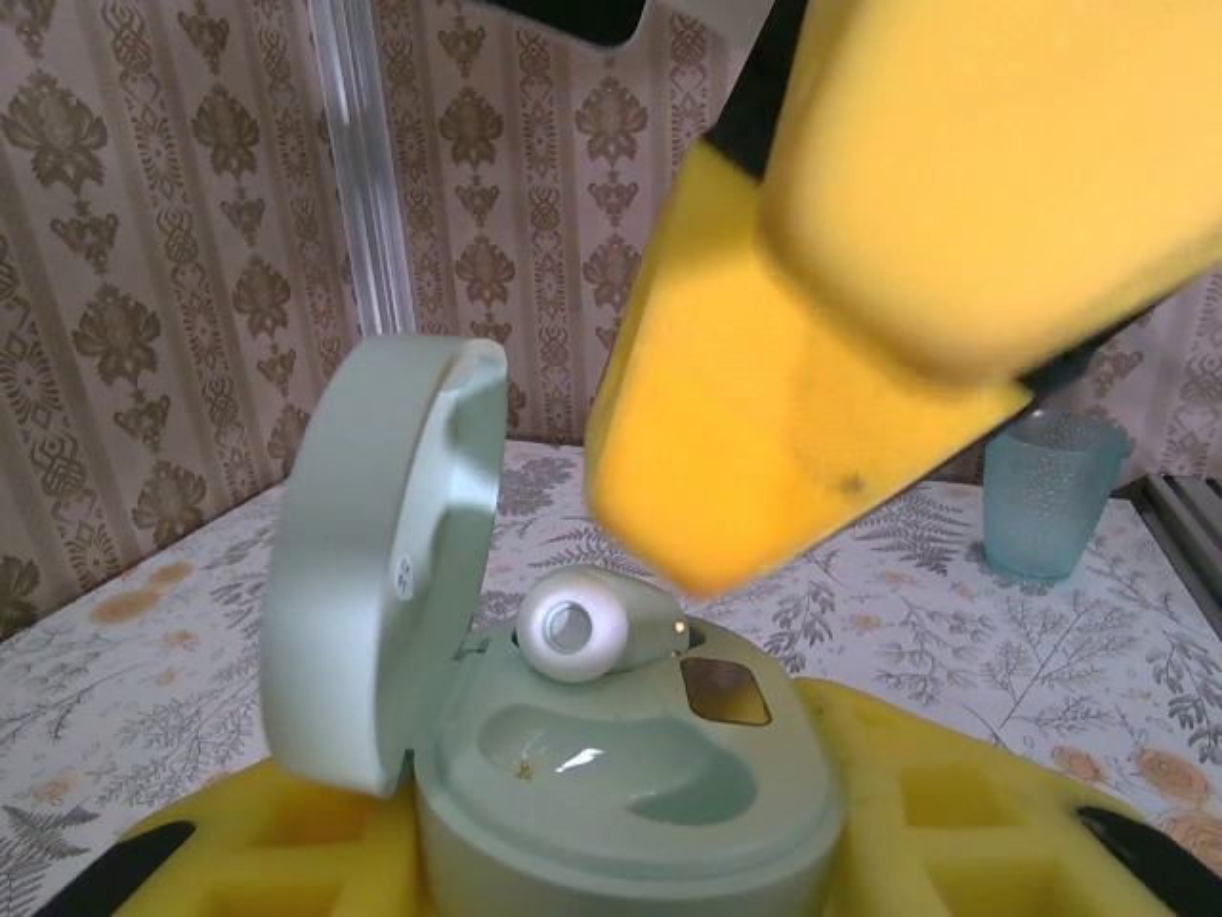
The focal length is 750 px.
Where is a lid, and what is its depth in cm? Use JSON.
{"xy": [379, 554], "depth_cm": 6.3}
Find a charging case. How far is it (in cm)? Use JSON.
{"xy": [659, 788], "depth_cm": 7.6}
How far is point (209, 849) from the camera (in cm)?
6.6
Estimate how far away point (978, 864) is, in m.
0.06
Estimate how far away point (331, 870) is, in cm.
6.5
